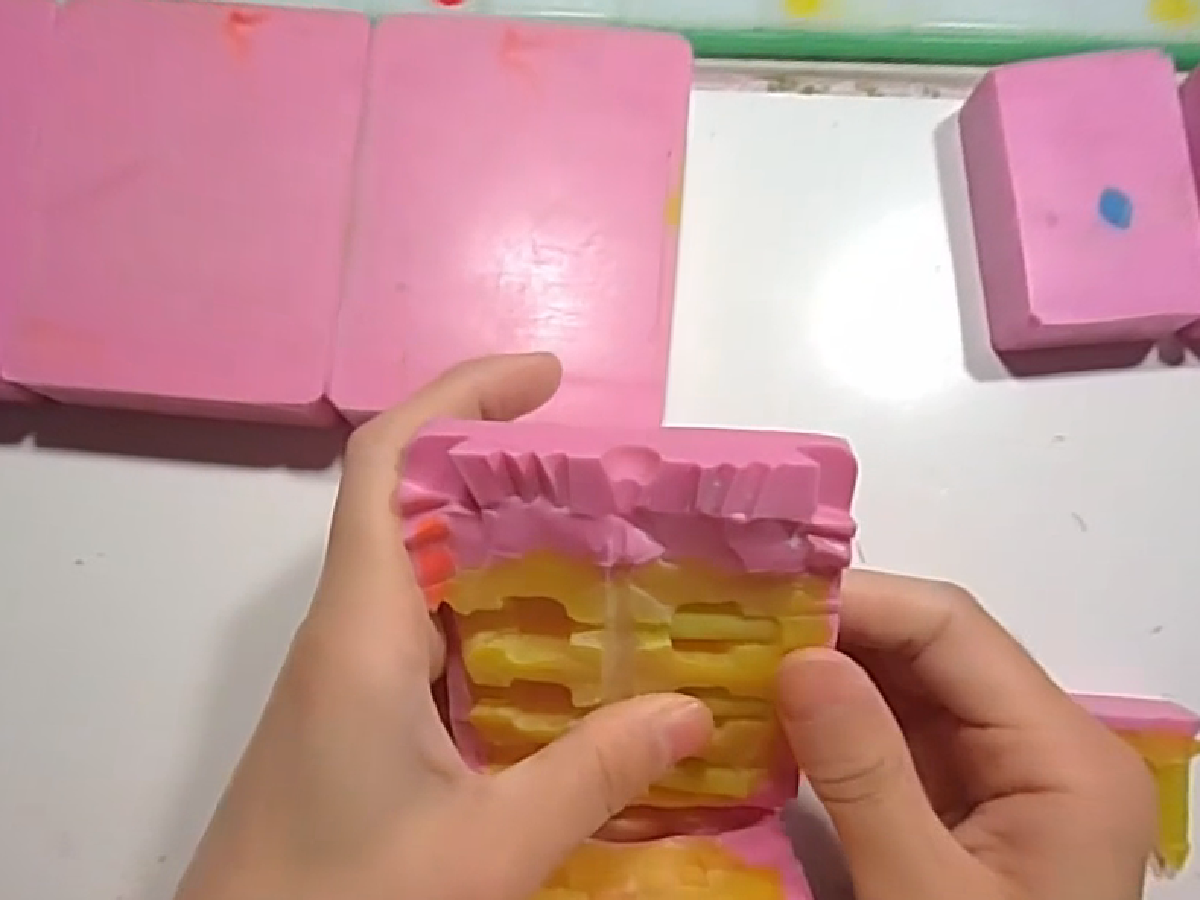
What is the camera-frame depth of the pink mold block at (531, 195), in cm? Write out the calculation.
Edge pixels: (557, 23), (557, 419)
Actual size across the line of sight ≈ 9.8 cm
Size in pixels = 419 - 23 = 396 px
Focal length ≈ 860 px
Depth = focal length · actual size / size in pixels = 860 · 9.8 / 396 = 21.3 cm
